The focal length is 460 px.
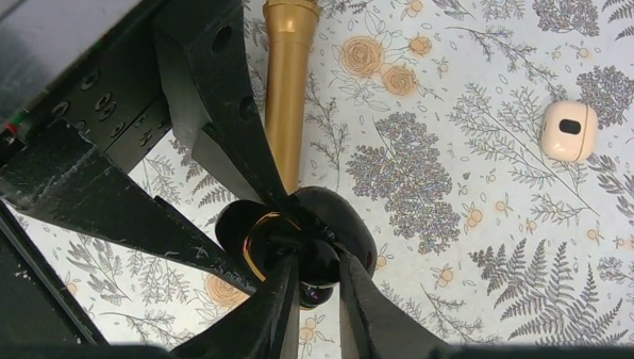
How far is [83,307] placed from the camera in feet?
1.292

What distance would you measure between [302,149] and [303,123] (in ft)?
0.080

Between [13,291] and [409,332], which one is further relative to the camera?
[13,291]

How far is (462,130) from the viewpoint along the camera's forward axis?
1.387 ft

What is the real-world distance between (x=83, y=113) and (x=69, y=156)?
21 millimetres

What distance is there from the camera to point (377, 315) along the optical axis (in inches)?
3.59

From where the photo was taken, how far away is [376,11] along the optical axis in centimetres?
43.7

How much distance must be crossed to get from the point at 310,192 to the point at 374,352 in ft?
0.301

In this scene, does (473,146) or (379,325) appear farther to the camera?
(473,146)

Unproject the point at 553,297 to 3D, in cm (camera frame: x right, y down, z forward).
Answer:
(21.3, 10.6, 40.3)

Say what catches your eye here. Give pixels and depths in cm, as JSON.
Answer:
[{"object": "gold microphone", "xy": [288, 77], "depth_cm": 39.4}]

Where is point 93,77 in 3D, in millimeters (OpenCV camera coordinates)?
(-52, -23, 108)

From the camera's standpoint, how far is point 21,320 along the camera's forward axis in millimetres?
389

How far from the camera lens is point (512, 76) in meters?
0.431

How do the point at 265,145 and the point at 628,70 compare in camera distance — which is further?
the point at 628,70

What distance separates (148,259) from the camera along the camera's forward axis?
40.1 centimetres

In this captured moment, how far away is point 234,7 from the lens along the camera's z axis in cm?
11.7

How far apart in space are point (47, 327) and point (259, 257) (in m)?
0.332
